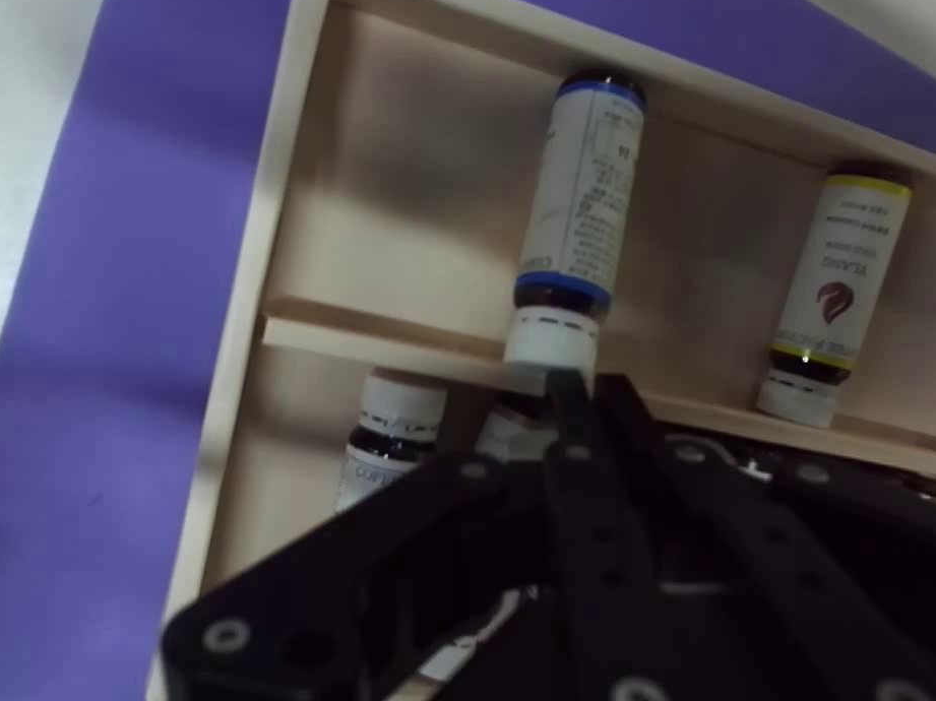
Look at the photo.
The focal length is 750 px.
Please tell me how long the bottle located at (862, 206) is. 8.0 centimetres.
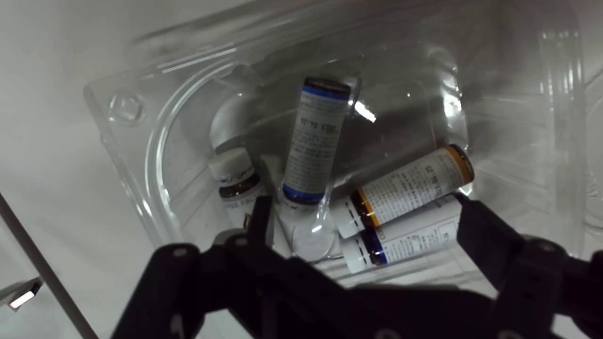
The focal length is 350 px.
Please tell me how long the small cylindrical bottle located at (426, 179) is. 7.7 centimetres.
